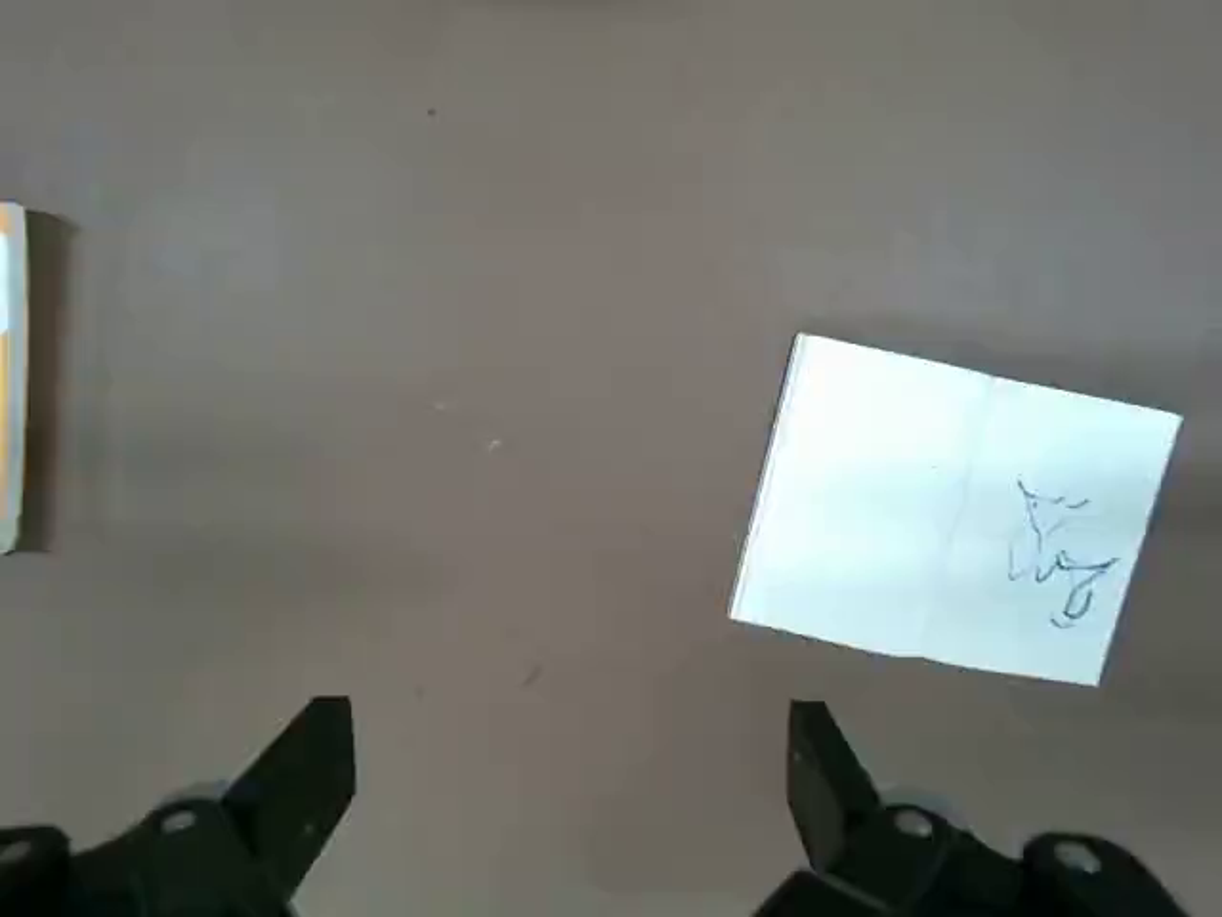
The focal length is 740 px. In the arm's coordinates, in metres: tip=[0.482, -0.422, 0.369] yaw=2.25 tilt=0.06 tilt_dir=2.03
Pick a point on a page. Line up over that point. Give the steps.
Page: pixel (860, 501)
Going straight down, the gripper lands at: (581, 467)
Error right in the picture ≈ 0.200 m
Error up in the picture ≈ -0.026 m
Picture right, in the arm's axes = (cos(yaw), sin(yaw)) = (cos(2.25), sin(2.25)) = (-0.628, 0.778)
Picture up, in the arm's axes = (-sin(yaw), cos(yaw)) = (-0.778, -0.628)
Move = error right × picture right + error up × picture up = 0.200 × (-0.628, 0.778) + (-0.026) × (-0.778, -0.628) = (-0.105, 0.172) m
New position = tip + move = (0.482, -0.422) + (-0.105, 0.172) = (0.377, -0.250) m
Length of the move = √((-0.105)² + 0.172²) = 0.202 m
Lined up already (within 0.02 m)? 0.202 ≥ 0.02, so no
